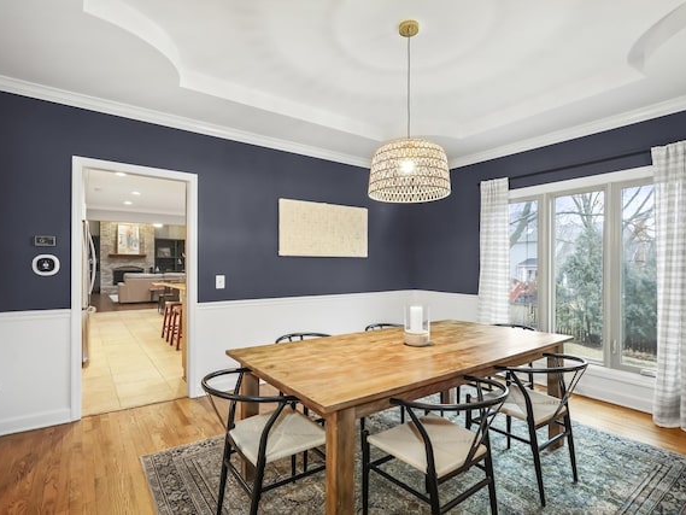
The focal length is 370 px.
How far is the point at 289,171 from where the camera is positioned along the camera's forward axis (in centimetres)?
415

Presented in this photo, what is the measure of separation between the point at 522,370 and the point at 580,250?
7.55ft

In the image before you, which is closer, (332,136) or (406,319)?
(406,319)

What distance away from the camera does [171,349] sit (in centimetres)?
533

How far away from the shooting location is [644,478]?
2161 mm

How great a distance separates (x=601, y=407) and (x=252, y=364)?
10.4ft

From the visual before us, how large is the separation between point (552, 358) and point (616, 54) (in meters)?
2.18

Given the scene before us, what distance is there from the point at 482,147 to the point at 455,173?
57 cm

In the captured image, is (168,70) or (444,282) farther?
(444,282)

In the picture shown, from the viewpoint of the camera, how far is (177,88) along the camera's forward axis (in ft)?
9.52

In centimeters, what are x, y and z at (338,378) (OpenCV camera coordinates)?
(-2, 57, 175)

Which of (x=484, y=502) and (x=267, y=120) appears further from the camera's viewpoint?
(x=267, y=120)

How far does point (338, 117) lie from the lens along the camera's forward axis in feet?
12.3

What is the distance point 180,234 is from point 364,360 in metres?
12.7

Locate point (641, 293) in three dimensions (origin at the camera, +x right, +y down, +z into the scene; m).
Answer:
(2.68, 0.32, 3.26)

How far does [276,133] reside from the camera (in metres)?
3.84

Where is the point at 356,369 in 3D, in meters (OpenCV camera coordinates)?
(0.07, 0.57, 1.88)

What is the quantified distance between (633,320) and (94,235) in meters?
13.5

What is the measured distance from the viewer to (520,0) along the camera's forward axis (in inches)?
81.5

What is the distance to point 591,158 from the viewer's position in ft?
11.5

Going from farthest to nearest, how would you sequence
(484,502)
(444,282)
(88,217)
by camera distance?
(88,217) → (444,282) → (484,502)

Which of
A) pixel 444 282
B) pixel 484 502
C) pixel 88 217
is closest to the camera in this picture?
pixel 484 502

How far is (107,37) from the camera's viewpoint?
2.27m
